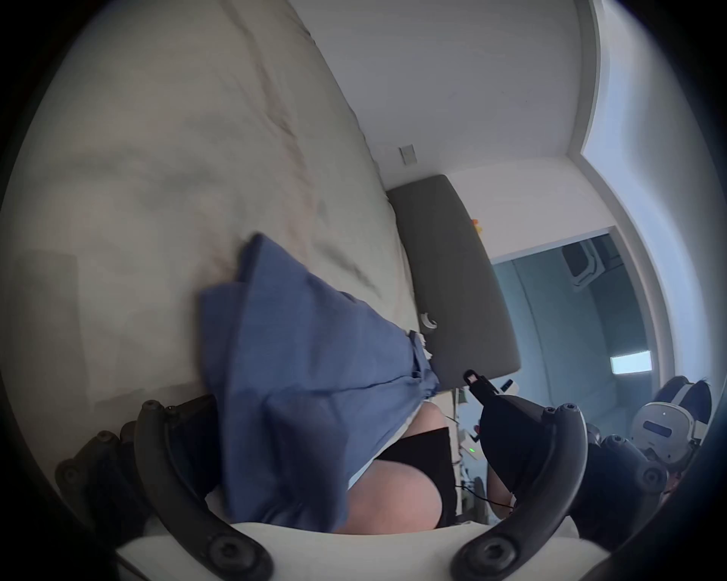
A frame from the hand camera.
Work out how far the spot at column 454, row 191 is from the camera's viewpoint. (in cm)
136.4 centimeters.
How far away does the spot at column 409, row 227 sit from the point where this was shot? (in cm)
138.4 centimeters.
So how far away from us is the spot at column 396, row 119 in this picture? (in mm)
1072 millimeters.
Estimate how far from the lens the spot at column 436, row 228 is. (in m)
1.307 meters.
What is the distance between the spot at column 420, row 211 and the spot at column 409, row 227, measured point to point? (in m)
0.156 meters.
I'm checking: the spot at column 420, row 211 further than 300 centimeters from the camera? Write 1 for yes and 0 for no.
0
